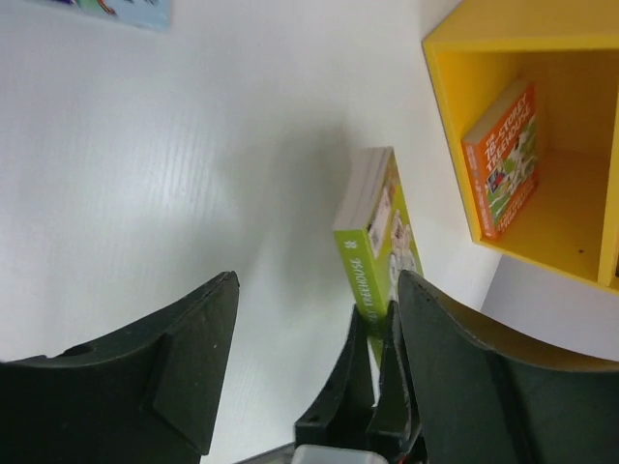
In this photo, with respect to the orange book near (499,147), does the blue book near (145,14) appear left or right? left
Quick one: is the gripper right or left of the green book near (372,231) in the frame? left
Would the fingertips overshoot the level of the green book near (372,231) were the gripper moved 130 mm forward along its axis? yes
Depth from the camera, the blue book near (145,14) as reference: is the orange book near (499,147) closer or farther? farther
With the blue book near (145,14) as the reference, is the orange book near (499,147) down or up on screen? down
